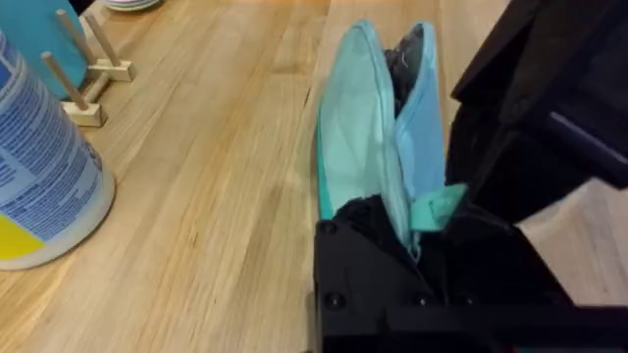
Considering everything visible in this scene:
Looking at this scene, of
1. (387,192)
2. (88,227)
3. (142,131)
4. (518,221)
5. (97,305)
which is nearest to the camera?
(518,221)

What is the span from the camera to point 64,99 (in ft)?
1.119

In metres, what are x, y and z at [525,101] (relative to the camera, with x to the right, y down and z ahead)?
(0.058, -0.021, 0.097)

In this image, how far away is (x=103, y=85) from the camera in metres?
0.365

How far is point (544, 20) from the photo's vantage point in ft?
0.357

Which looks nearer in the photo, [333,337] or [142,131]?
[333,337]

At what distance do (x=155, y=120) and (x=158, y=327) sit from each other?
0.195 metres

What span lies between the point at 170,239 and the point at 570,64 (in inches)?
10.09

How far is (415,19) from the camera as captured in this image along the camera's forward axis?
43.4cm

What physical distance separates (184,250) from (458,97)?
207 mm

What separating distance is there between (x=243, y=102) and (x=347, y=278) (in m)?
0.260

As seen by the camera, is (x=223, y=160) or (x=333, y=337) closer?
(x=333, y=337)

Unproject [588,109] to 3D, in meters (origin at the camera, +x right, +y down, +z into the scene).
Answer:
(0.070, -0.018, 0.090)

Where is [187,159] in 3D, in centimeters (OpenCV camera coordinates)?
(-10.8, -1.8, 31.2)

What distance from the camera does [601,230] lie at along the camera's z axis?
10.32 inches

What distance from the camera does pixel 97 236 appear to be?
269 millimetres

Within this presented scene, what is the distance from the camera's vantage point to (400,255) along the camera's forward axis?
0.480 ft

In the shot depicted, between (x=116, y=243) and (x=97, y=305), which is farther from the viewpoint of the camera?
(x=116, y=243)

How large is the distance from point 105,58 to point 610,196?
478 millimetres

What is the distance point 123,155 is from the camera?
316 mm

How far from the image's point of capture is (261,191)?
29.0 cm

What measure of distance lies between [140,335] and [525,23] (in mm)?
261

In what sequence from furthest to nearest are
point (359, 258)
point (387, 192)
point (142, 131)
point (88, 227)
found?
point (142, 131) → point (88, 227) → point (387, 192) → point (359, 258)
